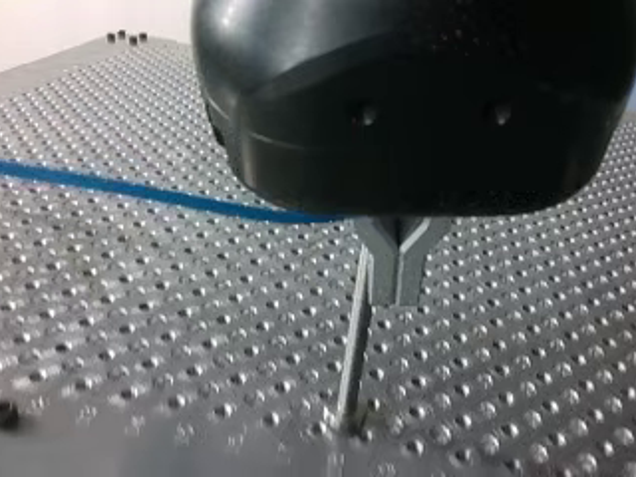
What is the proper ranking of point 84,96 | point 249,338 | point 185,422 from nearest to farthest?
point 185,422
point 249,338
point 84,96

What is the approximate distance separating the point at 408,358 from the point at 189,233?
0.166 m

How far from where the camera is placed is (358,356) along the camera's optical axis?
234 mm

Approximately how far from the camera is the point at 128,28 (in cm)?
83.7

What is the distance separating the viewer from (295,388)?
10.47 inches

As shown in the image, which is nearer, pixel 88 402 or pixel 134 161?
pixel 88 402

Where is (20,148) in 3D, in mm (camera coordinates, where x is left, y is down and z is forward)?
(225, -68, 475)

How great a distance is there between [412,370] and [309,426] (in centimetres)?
6.2

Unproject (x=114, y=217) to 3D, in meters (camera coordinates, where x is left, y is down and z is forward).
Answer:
(0.128, -0.013, 0.390)

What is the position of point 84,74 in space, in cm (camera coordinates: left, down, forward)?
(24.7, -17.4, 66.1)

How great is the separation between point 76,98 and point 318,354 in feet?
1.373

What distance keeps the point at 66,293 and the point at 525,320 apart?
24.5cm

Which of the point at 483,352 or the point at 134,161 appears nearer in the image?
the point at 483,352

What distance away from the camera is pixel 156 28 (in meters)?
0.841

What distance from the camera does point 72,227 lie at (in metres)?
0.373

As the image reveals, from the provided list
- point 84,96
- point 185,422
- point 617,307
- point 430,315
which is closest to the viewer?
point 185,422

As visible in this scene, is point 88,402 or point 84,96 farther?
point 84,96

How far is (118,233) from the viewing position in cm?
37.4

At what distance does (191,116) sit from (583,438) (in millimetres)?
447

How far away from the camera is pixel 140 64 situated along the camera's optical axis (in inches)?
28.46

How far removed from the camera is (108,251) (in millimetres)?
354

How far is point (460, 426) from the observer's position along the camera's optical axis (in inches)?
10.03

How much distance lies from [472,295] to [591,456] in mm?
121
